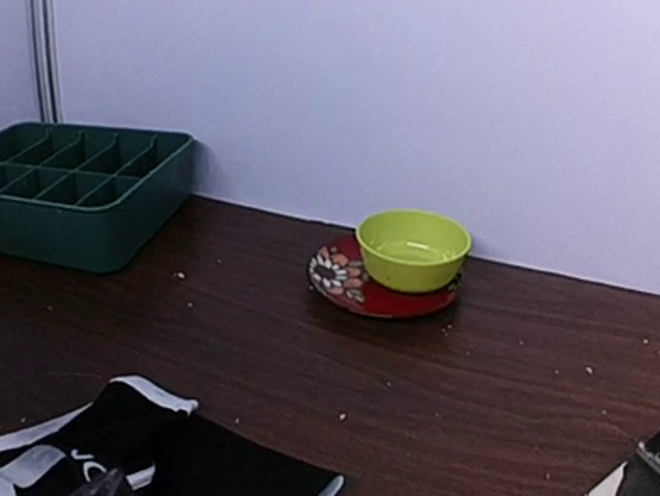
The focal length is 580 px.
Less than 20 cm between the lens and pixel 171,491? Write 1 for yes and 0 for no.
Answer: 0
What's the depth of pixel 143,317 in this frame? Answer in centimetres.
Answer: About 52.5 cm from the camera.
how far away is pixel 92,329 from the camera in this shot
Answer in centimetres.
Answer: Pixel 92,329 sits about 50.3 cm away.
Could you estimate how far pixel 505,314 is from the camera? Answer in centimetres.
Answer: About 54.7 cm from the camera.
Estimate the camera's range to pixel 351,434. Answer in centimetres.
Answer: Roughly 41.2 cm from the viewpoint.
